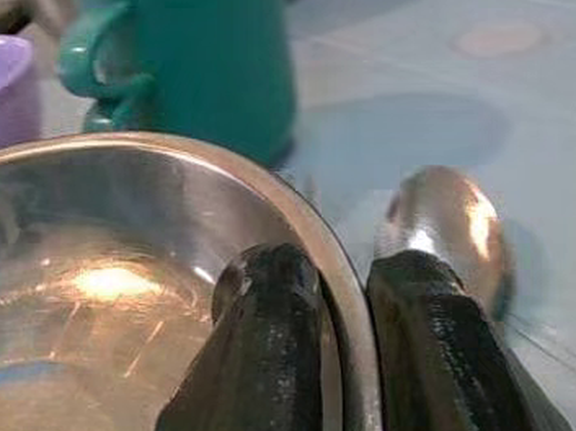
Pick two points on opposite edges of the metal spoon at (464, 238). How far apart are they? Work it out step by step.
True span ≈ 4.1 cm
Edges: (392, 200), (513, 264)
Span in pixels = √((513 − 392)² + (264 − 200)²) = 137 px
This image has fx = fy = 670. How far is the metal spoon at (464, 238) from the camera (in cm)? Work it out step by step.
Depth = focal length × true span ÷ span in pixels = 670 × 4.1 ÷ 137 = 20.1 cm
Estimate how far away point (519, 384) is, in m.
0.067
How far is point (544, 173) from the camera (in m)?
0.240
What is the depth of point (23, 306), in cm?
16.9
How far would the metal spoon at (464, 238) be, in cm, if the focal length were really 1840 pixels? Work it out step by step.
Depth = focal length × true span ÷ span in pixels = 1840 × 4.1 ÷ 137 = 55.1 cm
